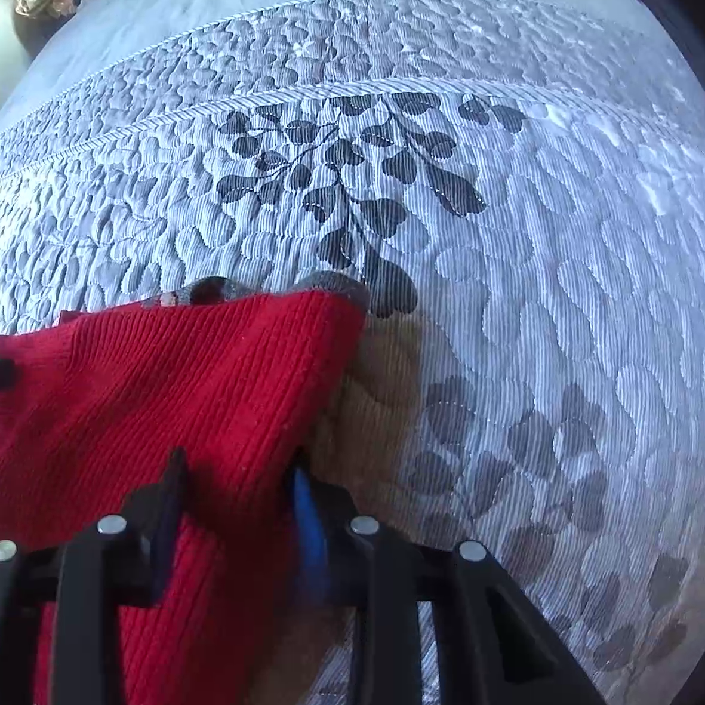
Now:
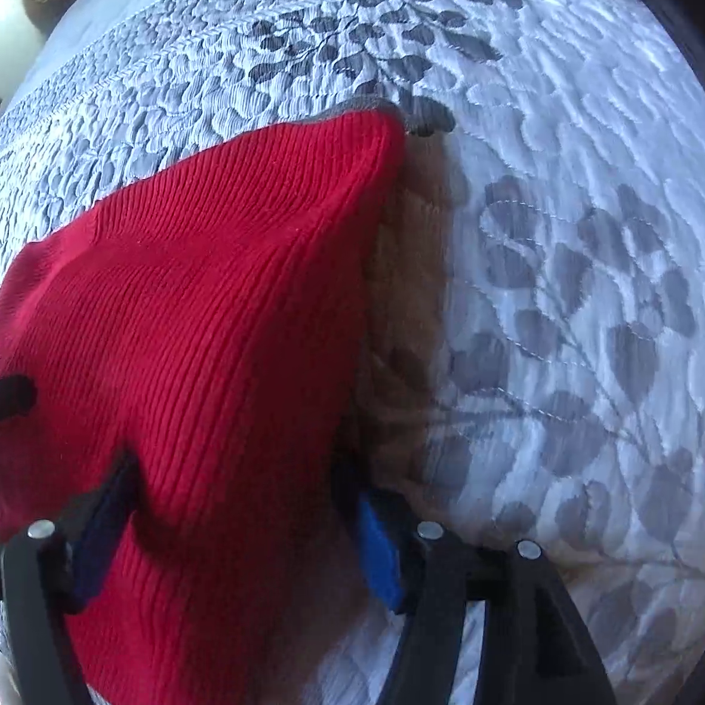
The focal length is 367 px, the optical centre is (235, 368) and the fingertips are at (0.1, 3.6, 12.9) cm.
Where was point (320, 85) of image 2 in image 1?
[287, 223]
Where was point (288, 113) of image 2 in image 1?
[251, 253]
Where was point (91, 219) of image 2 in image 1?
[66, 339]
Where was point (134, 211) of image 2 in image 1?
[110, 346]
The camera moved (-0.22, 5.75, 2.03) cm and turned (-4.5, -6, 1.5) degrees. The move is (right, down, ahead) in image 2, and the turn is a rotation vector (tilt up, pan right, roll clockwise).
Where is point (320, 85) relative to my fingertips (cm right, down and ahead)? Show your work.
Match in image 1: (287, 223)
Lens distortion: too large to triangulate
Estimated depth ≈ 14.2 cm
Right of the camera ≈ 4.4 cm
Down from the camera ≈ -14.5 cm
From the fingertips = (right, down, depth) - fingertips = (4.4, -14.5, 14.2) - (0.1, 3.6, 12.9) = (4.3, -18.1, 1.3) cm
Between the fingers? no
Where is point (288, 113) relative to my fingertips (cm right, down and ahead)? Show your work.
Match in image 1: (251, 253)
Lens distortion: too large to triangulate
Estimated depth ≈ 15.1 cm
Right of the camera ≈ 2.7 cm
Down from the camera ≈ -13.0 cm
From the fingertips = (right, down, depth) - fingertips = (2.7, -13.0, 15.1) - (0.1, 3.6, 12.9) = (2.6, -16.6, 2.2) cm
Between the fingers? no
